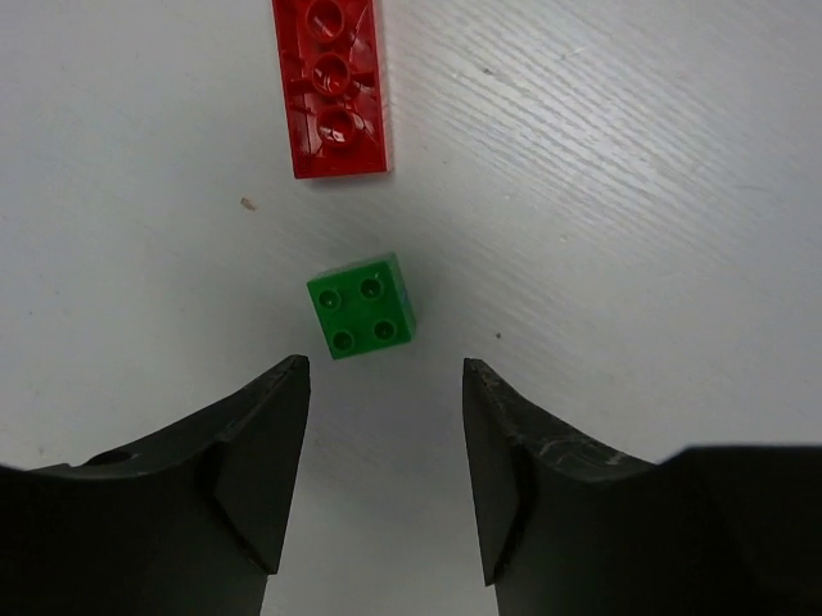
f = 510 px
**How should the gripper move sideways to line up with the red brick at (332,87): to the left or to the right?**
left

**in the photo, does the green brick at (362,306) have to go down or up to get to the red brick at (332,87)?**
up

